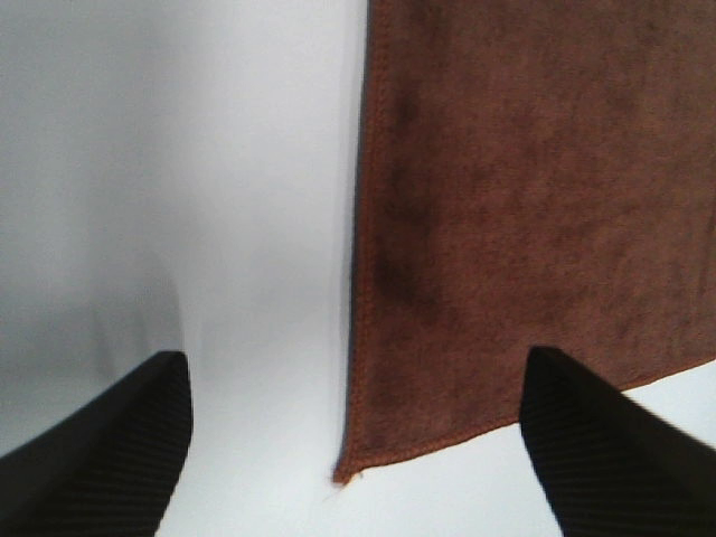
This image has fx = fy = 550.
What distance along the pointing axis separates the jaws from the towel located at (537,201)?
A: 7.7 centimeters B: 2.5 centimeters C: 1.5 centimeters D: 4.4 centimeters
A

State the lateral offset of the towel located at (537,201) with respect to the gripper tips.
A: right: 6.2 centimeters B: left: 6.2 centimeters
A

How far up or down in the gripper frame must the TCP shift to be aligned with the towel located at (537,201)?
Up: 2.0 centimeters

